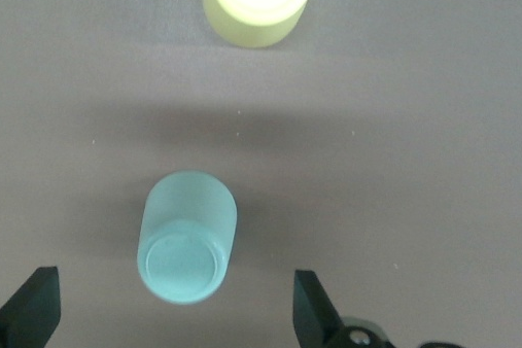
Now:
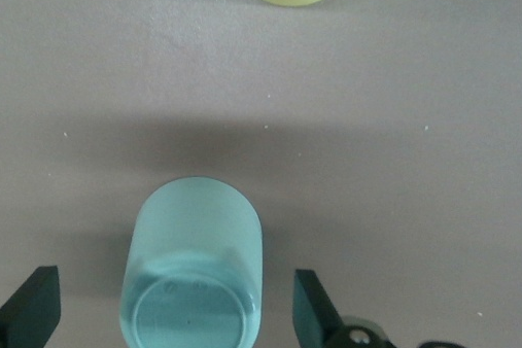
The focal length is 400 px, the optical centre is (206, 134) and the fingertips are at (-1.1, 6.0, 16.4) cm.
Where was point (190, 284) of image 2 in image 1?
[181, 241]
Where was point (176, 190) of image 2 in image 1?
[176, 180]
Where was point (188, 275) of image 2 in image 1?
[181, 235]
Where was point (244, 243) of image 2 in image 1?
[220, 216]
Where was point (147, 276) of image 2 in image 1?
[154, 235]
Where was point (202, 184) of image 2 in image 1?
[195, 177]
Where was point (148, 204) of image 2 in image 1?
[156, 189]
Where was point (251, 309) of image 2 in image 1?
[221, 256]
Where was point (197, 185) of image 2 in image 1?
[192, 177]
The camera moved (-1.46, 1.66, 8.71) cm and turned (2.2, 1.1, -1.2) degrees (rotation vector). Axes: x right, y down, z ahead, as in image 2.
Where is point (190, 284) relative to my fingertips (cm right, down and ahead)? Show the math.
Same point in image 1: (181, 241)
Lens distortion: small
Without the rotation = (181, 241) rotated by (-2.2, -1.1, 1.2) degrees = (171, 257)
Shift in y = 257 − 284 = -27 px
Pixels from centre = 257 − 134 = 123 px
Depth = (focal length × move down − pixels from centre × move ahead) / shift = (400 × 1.66 − 123 × 8.71) / (-27) = (664 − 1071.33) / (-27) = -407.33 / (-27) = 15.1 cm
Right of the camera = (x − centre x) × depth / focal length = (190 − 206) × 15.1 / 400 = -0.6 cm
Down from the camera = (y − centre y) × depth / focal length = (284 − 134) × 15.1 / 400 = 5.7 cm
From the fingertips = (right, down, depth) − fingertips = (-0.6, 5.7, 15.1) − (-1.1, 6.0, 16.4) = (0.5, -0.3, -1.3) cm
Between the fingers? yes
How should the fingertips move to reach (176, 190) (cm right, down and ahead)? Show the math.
Same point in image 1: (176, 180)
Lens distortion: small
Without the rotation = (176, 180) rotated by (-2.2, -1.1, 1.2) degrees = (167, 195)
Shift in x = 167 − 176 = -9 px, too small to triangulate
Depth ≈ 21.4 cm
Right of the camera = (x − centre x) × depth / focal length = (176 − 206) × 21.4 / 400 = -1.6 cm
Down from the camera = (y − centre y) × depth / focal length = (190 − 134) × 21.4 / 400 = 3.0 cm
From the fingertips = (right, down, depth) − fingertips = (-1.6, 3.0, 21.4) − (-1.1, 6.0, 16.4) = (-0.5, -3.0, 5.0) cm
Between the fingers? no
